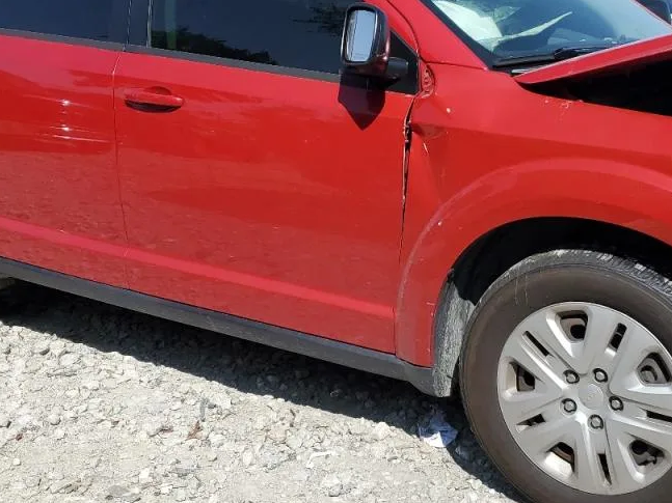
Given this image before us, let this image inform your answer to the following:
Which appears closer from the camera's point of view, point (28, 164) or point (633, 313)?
point (633, 313)

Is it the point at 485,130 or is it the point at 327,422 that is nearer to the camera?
the point at 485,130

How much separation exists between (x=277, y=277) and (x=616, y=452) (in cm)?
127

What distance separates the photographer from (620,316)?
2.81 metres

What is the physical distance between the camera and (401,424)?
380cm

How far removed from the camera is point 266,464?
11.7ft

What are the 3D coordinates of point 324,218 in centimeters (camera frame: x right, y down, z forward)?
(-4, -11, 331)

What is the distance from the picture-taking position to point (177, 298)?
12.6ft

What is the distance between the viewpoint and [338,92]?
10.5 feet

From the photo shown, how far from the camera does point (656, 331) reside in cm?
274

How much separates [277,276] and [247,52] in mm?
777

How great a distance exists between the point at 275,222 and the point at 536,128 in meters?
0.99

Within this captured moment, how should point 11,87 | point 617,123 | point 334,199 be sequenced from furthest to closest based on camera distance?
point 11,87 → point 334,199 → point 617,123

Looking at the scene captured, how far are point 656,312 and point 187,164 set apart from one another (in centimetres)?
171

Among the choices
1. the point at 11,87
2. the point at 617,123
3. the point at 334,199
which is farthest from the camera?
the point at 11,87

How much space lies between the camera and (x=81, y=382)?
431 centimetres

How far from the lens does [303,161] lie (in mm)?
3292

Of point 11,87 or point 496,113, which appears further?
point 11,87

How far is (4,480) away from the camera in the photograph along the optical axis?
11.7 ft

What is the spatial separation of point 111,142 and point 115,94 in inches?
7.2

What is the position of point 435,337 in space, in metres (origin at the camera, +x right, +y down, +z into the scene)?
(0.32, 0.27, 3.21)

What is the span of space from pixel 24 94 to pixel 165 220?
0.84 meters

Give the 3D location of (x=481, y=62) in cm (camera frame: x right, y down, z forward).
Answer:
(45, -58, 304)
